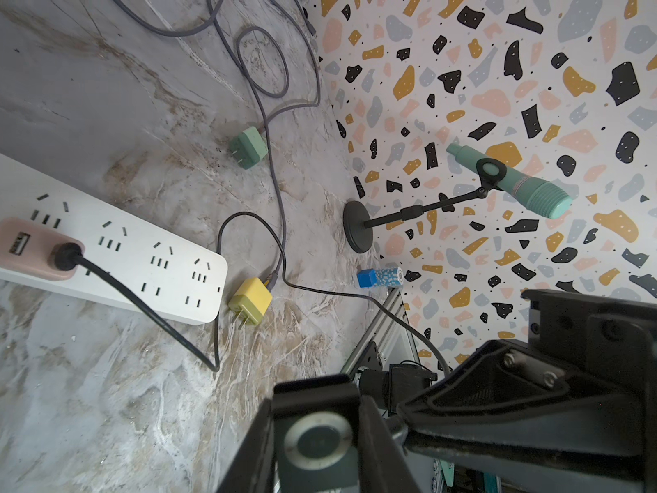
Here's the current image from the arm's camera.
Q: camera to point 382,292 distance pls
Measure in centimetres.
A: 71.7 centimetres
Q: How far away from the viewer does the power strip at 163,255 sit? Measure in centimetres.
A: 25.9 centimetres
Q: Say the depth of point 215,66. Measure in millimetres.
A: 389 millimetres
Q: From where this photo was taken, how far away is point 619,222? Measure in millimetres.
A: 570 millimetres
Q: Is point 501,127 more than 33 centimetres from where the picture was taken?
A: yes
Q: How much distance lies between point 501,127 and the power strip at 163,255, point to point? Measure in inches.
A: 25.9 inches
